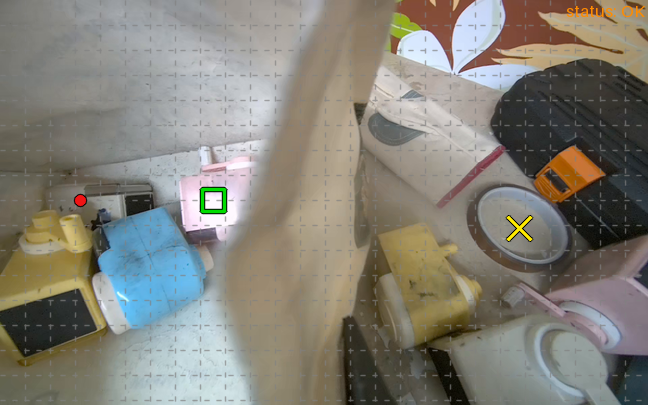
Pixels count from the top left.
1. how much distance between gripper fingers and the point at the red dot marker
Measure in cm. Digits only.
26.7
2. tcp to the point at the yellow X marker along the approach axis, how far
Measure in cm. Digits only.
14.9
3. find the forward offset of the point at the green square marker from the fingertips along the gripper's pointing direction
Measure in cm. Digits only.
12.8
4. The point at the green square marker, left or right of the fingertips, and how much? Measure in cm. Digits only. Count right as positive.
-10.4
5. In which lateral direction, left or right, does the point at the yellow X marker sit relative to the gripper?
right
